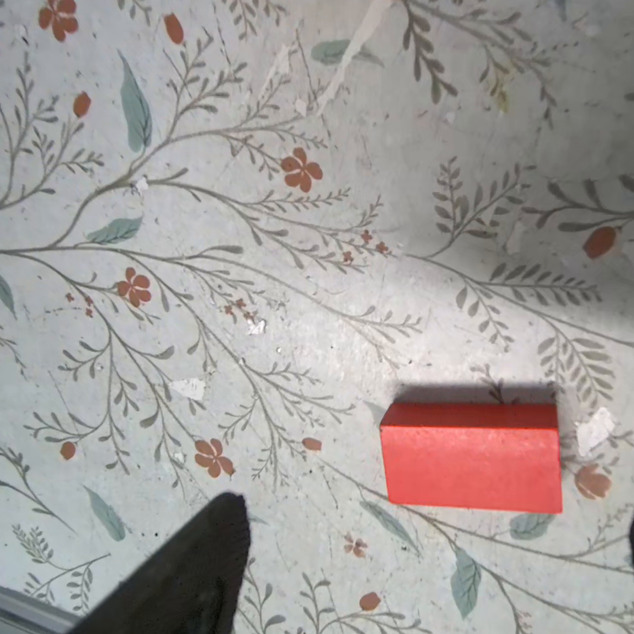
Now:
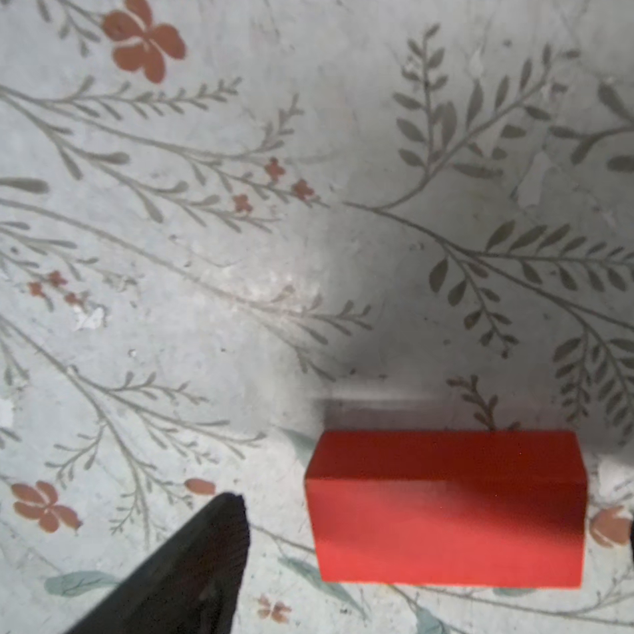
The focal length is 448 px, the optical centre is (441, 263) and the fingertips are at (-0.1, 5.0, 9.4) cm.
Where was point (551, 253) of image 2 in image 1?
[530, 282]
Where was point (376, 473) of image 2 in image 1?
[425, 425]
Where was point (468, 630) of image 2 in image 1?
[494, 569]
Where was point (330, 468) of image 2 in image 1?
[396, 421]
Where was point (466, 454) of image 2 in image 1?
[482, 415]
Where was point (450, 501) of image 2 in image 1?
[473, 445]
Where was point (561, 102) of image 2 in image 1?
[527, 193]
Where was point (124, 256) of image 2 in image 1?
[279, 289]
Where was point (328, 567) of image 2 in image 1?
[393, 492]
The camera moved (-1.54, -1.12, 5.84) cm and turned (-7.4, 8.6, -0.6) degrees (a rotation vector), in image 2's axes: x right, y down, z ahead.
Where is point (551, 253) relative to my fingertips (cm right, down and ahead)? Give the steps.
Same point in image 1: (530, 282)
Lens distortion: small
Without the rotation = (530, 282) rotated by (7.4, -8.6, 0.6) degrees = (462, 225)
Parallax in x = 462 - 551 = -89 px
Pixels from centre = 462 - 441 = 21 px
Depth = (focal length * move right - pixels from centre * move ahead) / parallax = (448 * (-1.54) - 21 * 5.84) / (-89) = (-689.92 - 122.64) / (-89) = -812.56 / (-89) = 9.1 cm
Right of the camera = (x - centre x) * depth / focal length = (551 - 441) * 9.1 / 448 = 2.2 cm
Down from the camera = (y - centre y) * depth / focal length = (253 - 263) * 9.1 / 448 = -0.2 cm
From the fingertips = (right, down, depth) - fingertips = (2.2, -0.2, 9.1) - (-0.1, 5.0, 9.4) = (2.3, -5.2, -0.3) cm
Would closing now pinch that exact spot? no
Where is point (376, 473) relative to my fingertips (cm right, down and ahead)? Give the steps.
Same point in image 1: (425, 425)
Lens distortion: small
Without the rotation = (425, 425) rotated by (7.4, -8.6, 0.6) degrees = (357, 364)
Parallax in y = 364 - 473 = -109 px
Pixels from centre = 364 - 263 = 101 px
Depth = (focal length * move down - pixels from centre * move ahead) / parallax = (448 * (-1.12) - 101 * 5.84) / (-109) = (-501.76 - 589.84) / (-109) = -1091.6 / (-109) = 10.0 cm
Right of the camera ≈ -1.5 cm
Down from the camera ≈ 4.4 cm
From the fingertips = (right, down, depth) - fingertips = (-1.5, 4.4, 10.0) - (-0.1, 5.0, 9.4) = (-1.4, -0.6, 0.6) cm
Would closing now pinch that exact spot? maybe
